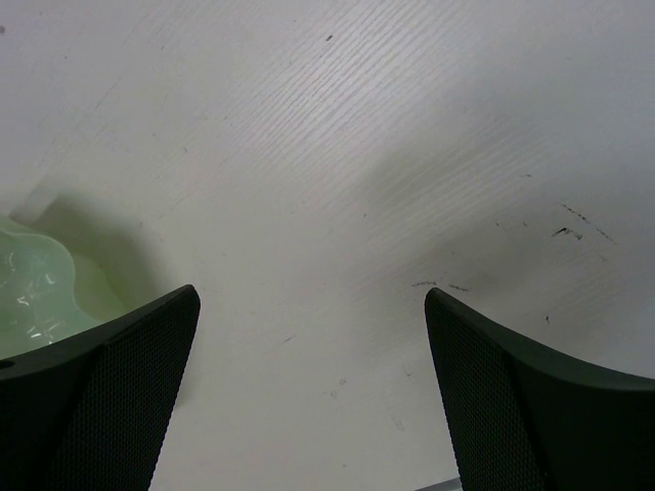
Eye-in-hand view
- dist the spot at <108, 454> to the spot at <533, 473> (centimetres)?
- 9.0 centimeters
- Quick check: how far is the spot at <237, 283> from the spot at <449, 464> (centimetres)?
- 20.6 centimeters
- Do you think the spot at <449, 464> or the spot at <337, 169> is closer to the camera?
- the spot at <337, 169>
